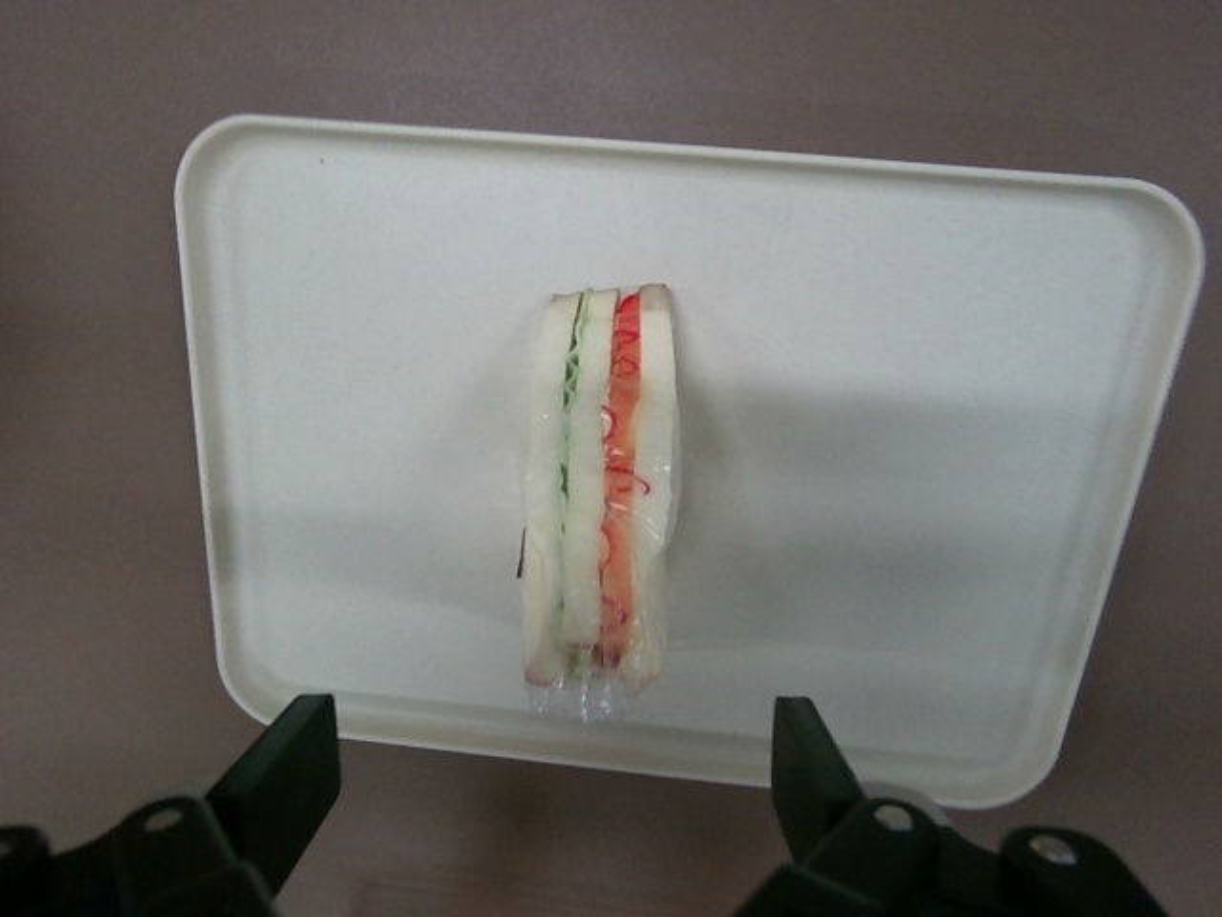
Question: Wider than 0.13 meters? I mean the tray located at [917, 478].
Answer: Yes.

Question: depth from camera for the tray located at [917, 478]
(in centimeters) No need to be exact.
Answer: About 30 centimeters.

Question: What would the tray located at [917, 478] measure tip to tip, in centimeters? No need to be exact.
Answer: About 38 centimeters.

